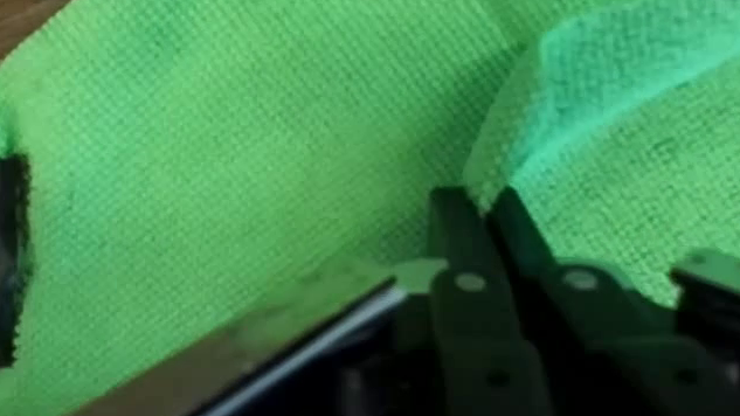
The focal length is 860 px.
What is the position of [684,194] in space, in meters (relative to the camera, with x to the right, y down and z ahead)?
(0.068, -0.003, 0.188)

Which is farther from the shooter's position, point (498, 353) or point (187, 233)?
point (187, 233)

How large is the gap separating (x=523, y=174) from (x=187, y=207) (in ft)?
0.241

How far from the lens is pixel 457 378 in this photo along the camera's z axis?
0.098 metres

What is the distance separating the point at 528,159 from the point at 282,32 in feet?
0.191

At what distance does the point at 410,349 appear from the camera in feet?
0.391

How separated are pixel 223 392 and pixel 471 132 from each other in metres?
0.102

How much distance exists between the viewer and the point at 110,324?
0.193m

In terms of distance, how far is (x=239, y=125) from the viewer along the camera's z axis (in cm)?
18.4

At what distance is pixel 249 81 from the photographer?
18.1 centimetres

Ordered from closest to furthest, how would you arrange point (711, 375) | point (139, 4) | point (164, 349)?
point (711, 375) → point (139, 4) → point (164, 349)

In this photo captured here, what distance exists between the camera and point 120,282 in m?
0.192

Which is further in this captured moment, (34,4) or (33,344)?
(33,344)

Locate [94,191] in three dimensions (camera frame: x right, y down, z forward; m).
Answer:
(-0.060, -0.004, 0.186)

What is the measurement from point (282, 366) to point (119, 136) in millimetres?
93

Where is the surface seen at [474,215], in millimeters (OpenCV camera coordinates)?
(19, 1, 155)

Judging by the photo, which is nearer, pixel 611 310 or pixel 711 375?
pixel 711 375

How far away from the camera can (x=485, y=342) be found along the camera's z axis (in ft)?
0.347

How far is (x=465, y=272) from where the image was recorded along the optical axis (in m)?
0.128

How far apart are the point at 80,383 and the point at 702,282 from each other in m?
0.137

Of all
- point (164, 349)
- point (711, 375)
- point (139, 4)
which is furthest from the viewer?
point (164, 349)

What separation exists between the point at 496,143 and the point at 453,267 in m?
0.046

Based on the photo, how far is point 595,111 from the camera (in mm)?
179
